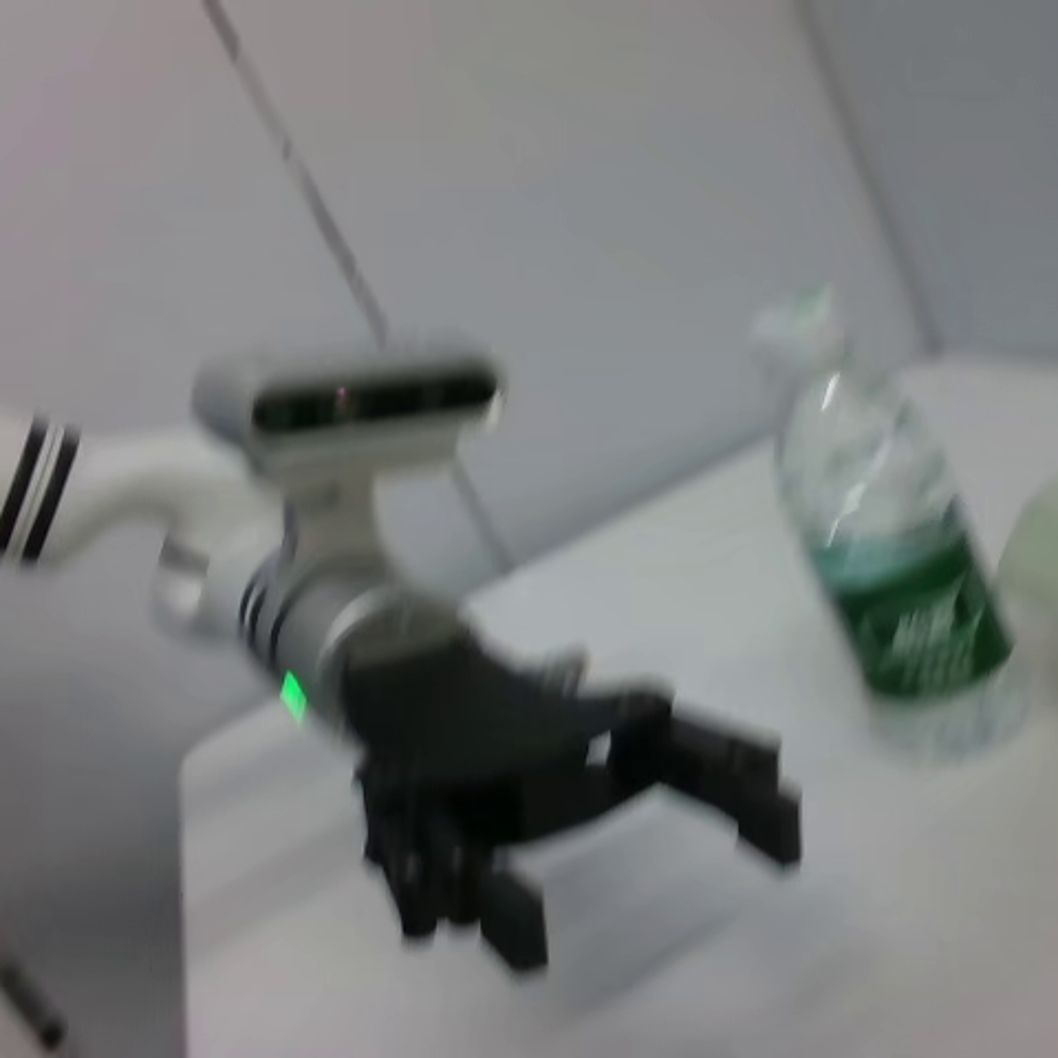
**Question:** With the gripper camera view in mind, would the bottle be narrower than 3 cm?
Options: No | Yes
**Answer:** No

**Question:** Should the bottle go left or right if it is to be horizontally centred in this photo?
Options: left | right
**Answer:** left

